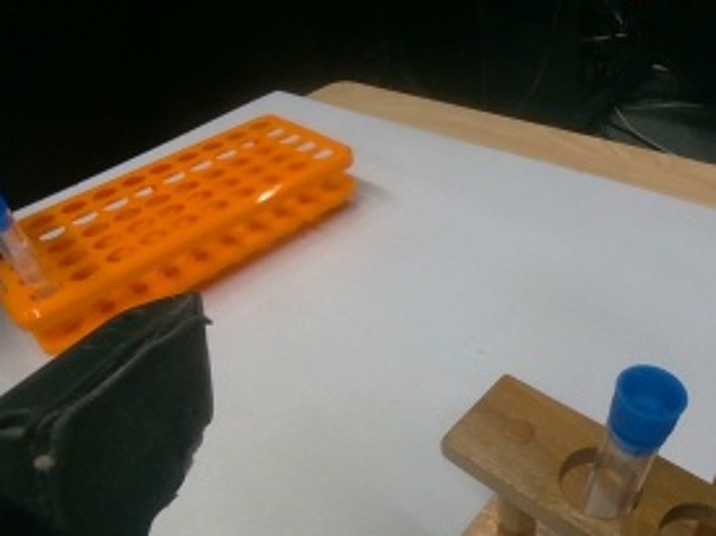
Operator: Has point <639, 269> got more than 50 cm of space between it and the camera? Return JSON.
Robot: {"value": false}
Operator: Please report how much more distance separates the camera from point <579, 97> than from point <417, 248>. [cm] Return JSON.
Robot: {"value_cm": 126.1}
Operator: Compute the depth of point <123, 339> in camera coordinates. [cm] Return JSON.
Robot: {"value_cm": 7.4}
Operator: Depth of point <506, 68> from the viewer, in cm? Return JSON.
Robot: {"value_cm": 159.0}
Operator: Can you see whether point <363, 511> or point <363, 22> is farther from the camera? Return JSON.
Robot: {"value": "point <363, 22>"}
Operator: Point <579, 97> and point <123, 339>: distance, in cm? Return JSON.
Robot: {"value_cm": 181.3}
